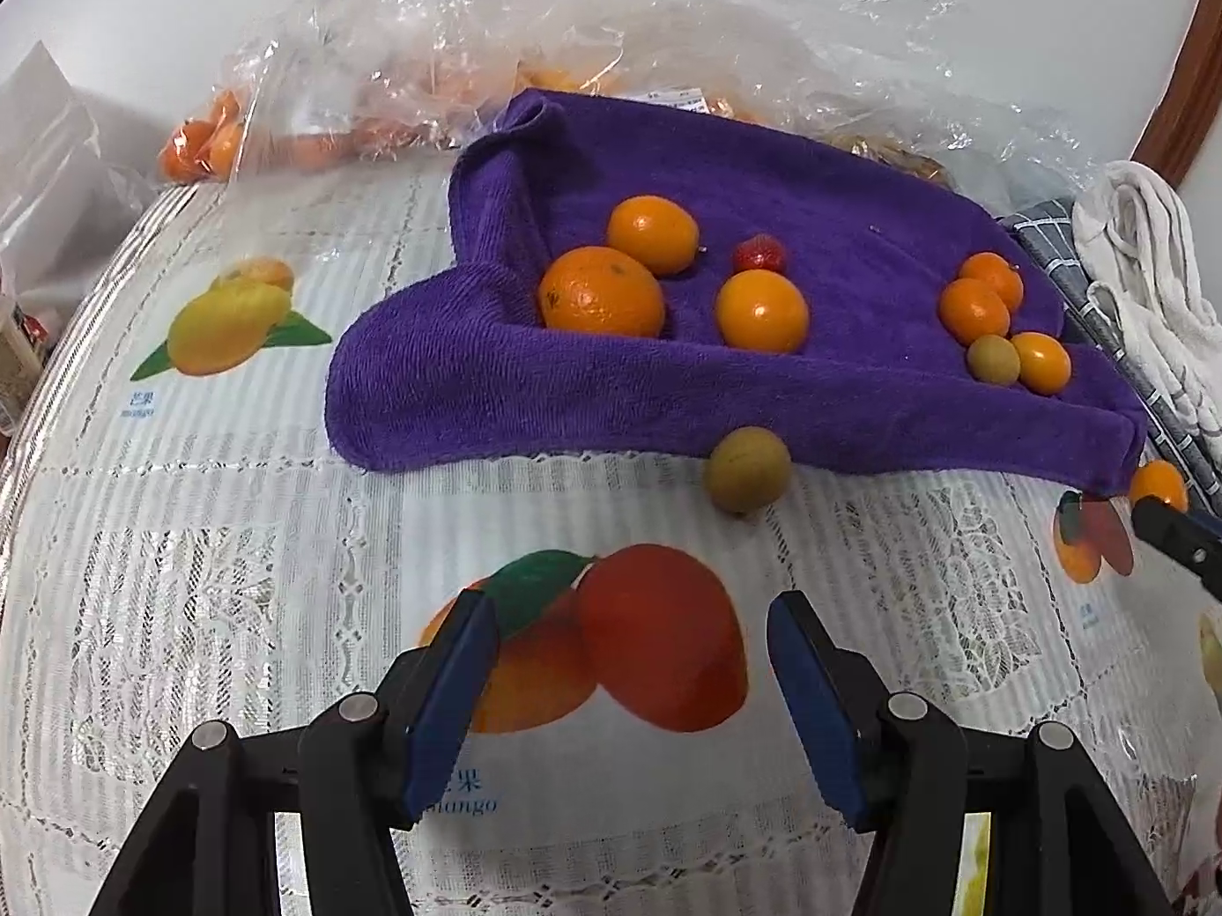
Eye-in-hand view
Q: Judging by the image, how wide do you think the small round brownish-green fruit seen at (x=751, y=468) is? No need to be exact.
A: Roughly 1 inch.
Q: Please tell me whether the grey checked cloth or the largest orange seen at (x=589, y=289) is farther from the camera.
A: The grey checked cloth.
